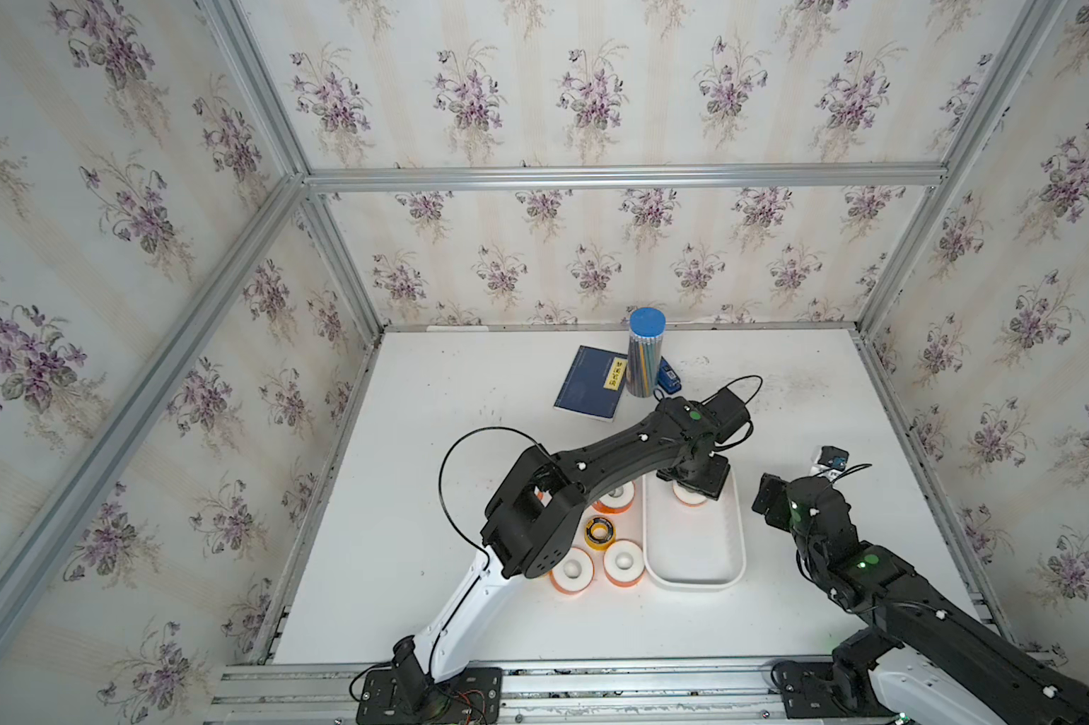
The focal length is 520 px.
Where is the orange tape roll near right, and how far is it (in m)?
(623, 558), 0.875 m
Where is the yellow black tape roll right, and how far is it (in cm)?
(600, 533), 89.9 cm
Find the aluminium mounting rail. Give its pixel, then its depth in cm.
(675, 698), 75.5 cm
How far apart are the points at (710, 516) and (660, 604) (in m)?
0.175
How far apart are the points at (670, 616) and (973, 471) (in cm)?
62.7
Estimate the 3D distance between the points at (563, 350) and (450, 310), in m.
0.293
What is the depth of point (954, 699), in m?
0.553
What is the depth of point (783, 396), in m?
1.113
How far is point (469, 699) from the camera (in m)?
0.739
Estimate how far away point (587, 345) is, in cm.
119.9
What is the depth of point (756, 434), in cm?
107.9
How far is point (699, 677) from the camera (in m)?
0.777
